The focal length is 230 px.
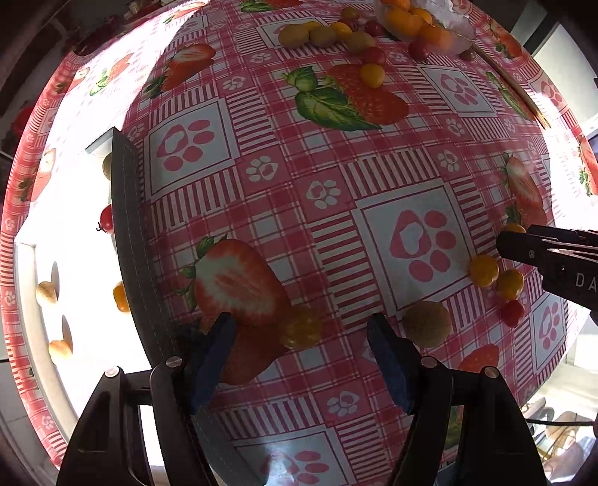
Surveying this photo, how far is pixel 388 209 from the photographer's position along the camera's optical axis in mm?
128

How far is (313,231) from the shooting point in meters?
0.129

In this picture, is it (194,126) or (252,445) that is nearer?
(252,445)

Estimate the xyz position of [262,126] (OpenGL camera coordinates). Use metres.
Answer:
(-0.026, 0.087, -0.138)

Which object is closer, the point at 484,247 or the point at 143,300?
the point at 143,300

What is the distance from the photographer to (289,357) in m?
0.120

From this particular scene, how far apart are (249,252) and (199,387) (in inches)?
3.07

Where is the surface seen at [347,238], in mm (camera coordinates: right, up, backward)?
(26, 9, -127)

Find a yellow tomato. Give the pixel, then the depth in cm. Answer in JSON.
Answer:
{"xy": [301, 327], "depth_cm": 10.8}

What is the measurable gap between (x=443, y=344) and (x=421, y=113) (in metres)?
0.168

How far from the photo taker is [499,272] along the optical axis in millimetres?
120

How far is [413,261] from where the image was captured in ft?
0.409

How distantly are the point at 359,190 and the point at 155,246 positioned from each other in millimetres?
134

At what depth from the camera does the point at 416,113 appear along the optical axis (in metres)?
0.138

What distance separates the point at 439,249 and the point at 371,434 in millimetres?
127

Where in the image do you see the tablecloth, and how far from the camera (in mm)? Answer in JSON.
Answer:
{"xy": [336, 179], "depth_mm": 132}

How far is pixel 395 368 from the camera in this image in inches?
3.01

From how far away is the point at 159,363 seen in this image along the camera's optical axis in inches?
3.63

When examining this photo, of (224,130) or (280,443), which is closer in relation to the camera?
(280,443)
